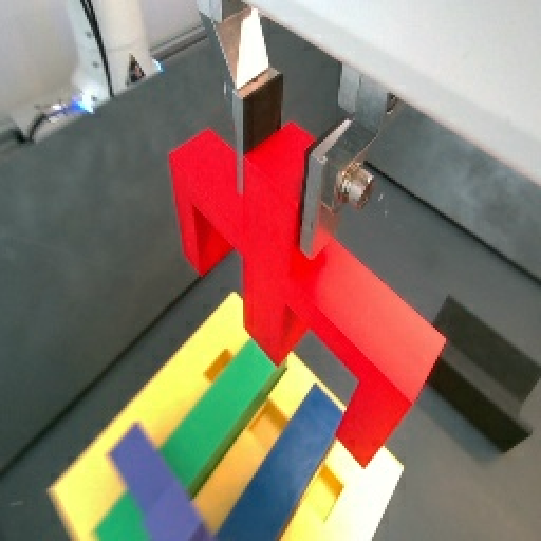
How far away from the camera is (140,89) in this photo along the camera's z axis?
1.403 ft

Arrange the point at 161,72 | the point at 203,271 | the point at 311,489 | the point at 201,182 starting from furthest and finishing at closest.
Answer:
1. the point at 161,72
2. the point at 311,489
3. the point at 203,271
4. the point at 201,182

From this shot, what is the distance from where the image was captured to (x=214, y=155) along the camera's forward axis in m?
0.194

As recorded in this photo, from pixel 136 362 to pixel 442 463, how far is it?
0.372 meters

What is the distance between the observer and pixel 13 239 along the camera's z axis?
351mm

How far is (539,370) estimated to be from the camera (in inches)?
15.20

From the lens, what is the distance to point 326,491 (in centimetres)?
31.9

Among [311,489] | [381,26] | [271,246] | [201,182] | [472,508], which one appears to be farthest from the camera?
[472,508]

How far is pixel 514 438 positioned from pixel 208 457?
1.063 feet

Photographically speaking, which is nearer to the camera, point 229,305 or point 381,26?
point 381,26

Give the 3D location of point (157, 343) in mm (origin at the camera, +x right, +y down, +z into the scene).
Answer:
(-139, 69, 430)

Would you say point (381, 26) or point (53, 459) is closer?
point (381, 26)

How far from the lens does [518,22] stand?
2.07 inches

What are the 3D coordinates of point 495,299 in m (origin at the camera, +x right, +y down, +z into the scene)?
(0.338, 0.029, 0.479)

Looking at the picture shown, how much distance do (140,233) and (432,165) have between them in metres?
0.478

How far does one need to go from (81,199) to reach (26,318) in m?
0.115

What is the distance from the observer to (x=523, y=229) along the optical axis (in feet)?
1.638

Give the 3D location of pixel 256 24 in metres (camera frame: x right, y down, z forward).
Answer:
(-0.003, -0.072, 0.127)

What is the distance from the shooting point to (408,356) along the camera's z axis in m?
0.136

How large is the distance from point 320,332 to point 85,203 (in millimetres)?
349

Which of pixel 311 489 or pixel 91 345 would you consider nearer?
pixel 311 489

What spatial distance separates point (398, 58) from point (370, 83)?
3.7cm

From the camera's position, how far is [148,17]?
84.6cm
